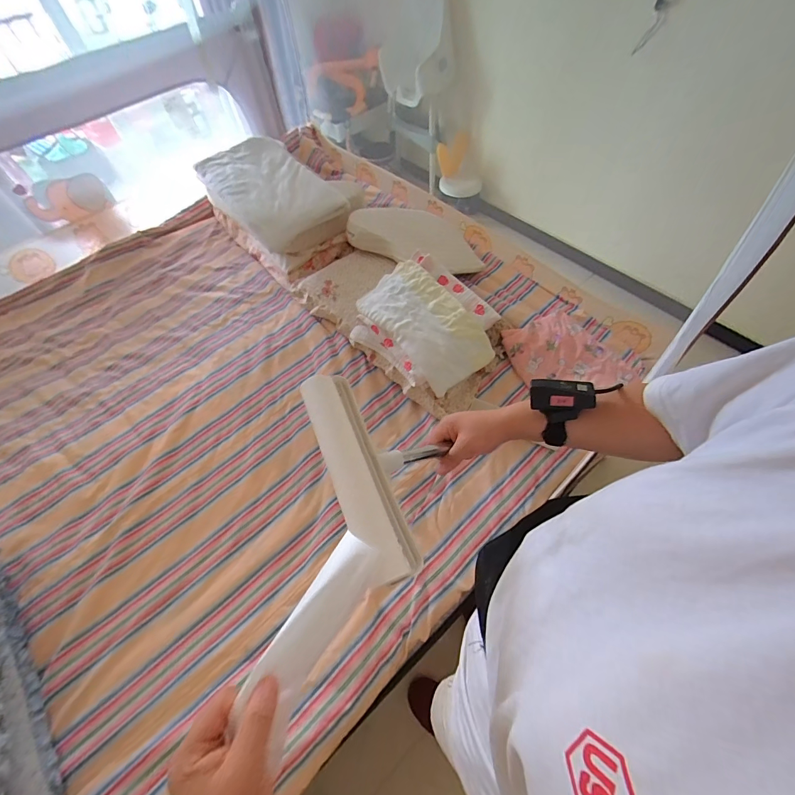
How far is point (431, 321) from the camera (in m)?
1.003
